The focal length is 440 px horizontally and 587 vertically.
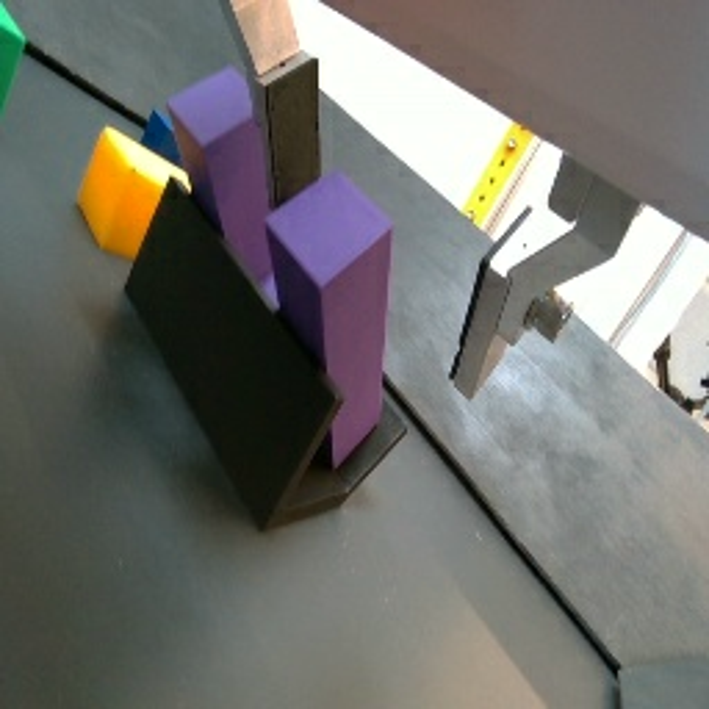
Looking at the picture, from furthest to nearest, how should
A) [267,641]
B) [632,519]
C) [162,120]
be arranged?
[162,120], [632,519], [267,641]

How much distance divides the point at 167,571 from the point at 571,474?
1.095ft

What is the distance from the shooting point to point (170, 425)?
0.166 meters

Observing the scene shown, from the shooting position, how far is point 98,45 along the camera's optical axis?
407mm

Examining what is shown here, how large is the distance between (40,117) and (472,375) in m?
0.319

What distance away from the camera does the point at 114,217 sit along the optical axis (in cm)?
21.9

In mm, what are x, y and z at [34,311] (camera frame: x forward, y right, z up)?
(157, -114, 13)

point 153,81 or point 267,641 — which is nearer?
point 267,641

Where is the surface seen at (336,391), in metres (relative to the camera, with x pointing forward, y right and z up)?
(0.149, -0.003, -0.009)

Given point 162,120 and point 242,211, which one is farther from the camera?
point 162,120

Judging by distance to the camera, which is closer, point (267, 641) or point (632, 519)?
point (267, 641)

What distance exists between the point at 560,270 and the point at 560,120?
3.5 cm

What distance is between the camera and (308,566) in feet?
0.535

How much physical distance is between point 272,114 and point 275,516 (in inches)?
4.09

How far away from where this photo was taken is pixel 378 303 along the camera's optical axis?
156 mm

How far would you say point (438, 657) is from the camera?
0.177 meters

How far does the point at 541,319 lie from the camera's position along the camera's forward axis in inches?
4.06

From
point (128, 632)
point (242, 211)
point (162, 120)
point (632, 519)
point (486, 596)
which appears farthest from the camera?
point (162, 120)

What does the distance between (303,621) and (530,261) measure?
0.109 metres

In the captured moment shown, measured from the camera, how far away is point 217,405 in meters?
0.173

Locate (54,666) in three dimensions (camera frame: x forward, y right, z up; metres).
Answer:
(0.089, -0.061, -0.048)

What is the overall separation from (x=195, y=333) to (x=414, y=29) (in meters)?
0.136

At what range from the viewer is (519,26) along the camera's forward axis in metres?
0.062
